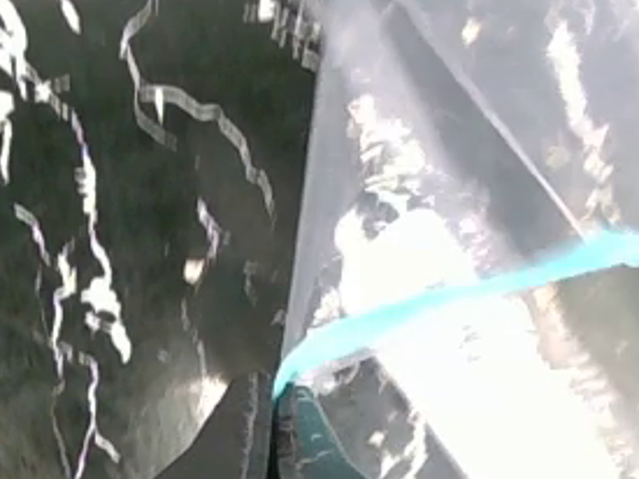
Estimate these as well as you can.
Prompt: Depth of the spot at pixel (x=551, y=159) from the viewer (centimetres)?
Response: Approx. 34.3 cm

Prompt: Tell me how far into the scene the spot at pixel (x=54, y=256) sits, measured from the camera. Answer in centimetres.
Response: Approx. 28.7 cm

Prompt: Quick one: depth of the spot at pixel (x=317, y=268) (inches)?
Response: Approx. 12.2 in

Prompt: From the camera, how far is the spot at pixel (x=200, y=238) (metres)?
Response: Approx. 0.300 m

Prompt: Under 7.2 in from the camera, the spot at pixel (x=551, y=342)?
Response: No

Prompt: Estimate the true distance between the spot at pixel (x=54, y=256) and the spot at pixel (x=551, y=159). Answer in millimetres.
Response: Approx. 184 mm

